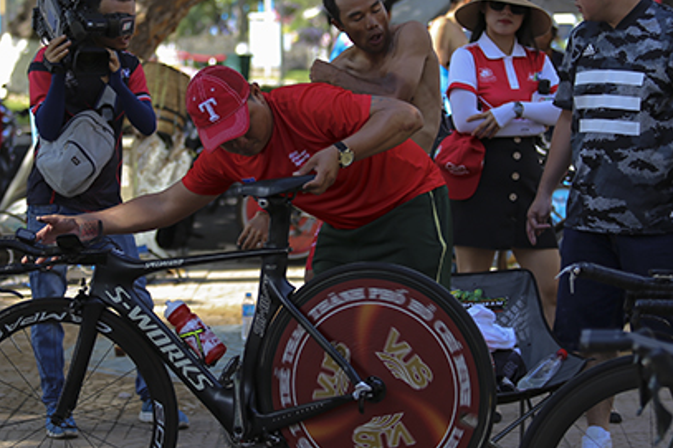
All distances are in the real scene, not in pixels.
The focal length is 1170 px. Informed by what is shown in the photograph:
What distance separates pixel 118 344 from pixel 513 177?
7.51 feet

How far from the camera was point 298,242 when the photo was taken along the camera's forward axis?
993cm

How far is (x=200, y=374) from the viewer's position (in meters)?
3.87

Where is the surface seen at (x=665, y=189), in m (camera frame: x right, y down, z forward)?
(1.18, -0.13, 4.27)

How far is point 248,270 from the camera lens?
390 inches

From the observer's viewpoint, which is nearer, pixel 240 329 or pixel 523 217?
pixel 523 217

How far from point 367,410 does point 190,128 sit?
8.26 meters

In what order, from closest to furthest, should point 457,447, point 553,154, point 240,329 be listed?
point 457,447
point 553,154
point 240,329

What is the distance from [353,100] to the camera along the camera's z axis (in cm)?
383

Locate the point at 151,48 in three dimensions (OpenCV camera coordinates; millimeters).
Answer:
(-1591, -1506, 10010)

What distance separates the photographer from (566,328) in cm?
436

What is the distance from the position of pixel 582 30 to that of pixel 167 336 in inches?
74.5

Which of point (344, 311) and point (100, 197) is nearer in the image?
point (344, 311)

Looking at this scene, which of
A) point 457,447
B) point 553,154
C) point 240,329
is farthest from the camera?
point 240,329

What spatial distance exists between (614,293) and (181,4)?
646cm

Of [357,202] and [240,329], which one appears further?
[240,329]

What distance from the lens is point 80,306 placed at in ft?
12.6

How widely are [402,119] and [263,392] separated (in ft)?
3.20

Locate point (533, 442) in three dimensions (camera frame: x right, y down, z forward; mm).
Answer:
(522, 580, 3158)

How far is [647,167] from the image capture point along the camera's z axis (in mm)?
4254

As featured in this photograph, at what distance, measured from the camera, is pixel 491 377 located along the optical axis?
3.61m

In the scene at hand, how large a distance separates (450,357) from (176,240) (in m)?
6.87

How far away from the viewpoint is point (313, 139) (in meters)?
3.84
